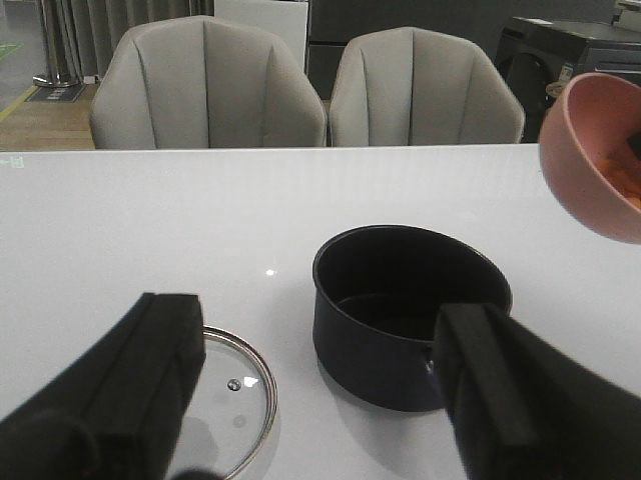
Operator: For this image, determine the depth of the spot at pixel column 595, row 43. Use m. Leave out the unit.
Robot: 1.812
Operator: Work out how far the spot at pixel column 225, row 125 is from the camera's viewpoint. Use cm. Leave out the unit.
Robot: 112.9
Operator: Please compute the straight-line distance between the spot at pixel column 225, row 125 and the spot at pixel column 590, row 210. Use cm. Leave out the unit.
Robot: 92.6
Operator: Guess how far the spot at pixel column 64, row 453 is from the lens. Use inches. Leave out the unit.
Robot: 2.6
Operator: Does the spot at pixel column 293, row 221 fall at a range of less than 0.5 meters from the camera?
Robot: No.
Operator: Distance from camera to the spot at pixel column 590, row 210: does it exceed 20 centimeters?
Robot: Yes.
